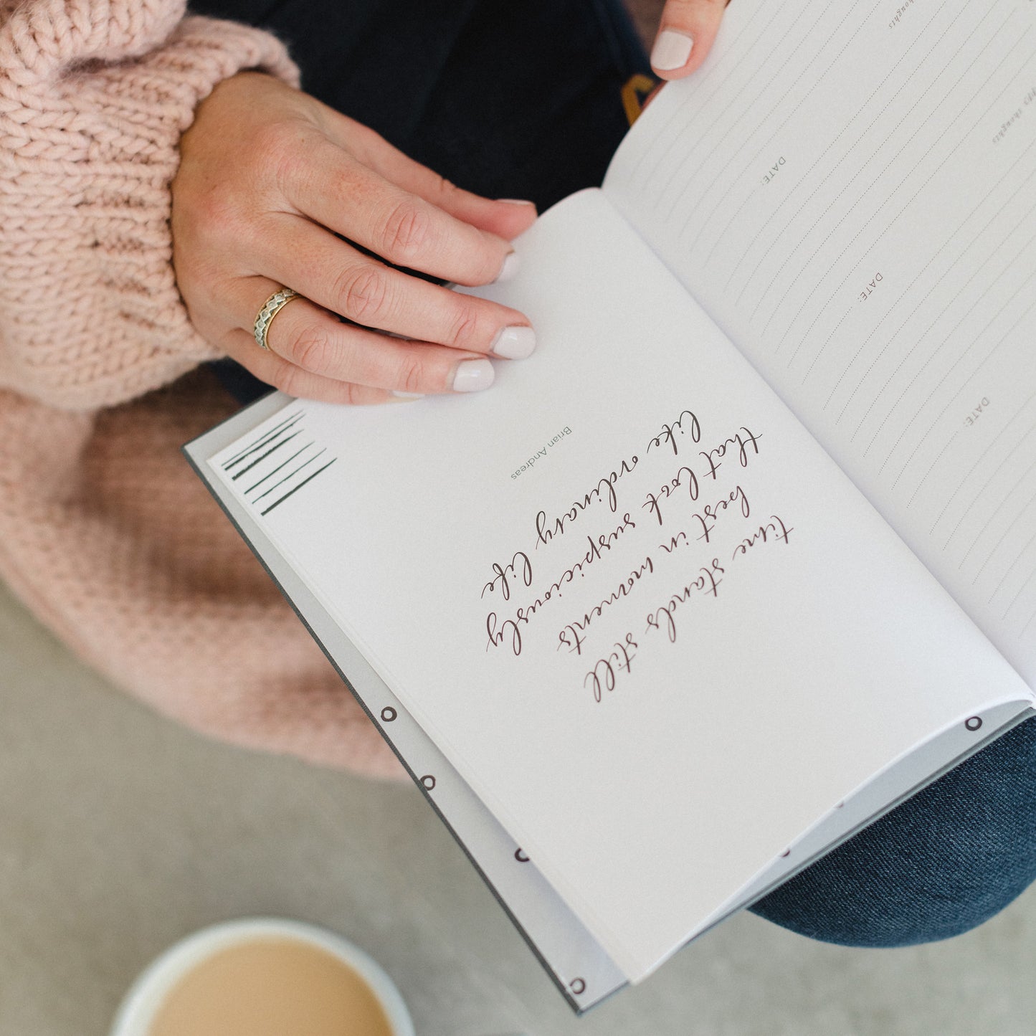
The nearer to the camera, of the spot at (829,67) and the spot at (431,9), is the spot at (829,67).
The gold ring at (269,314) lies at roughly 437 millimetres from the camera.
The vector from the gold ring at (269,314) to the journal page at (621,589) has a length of 148 millimetres.
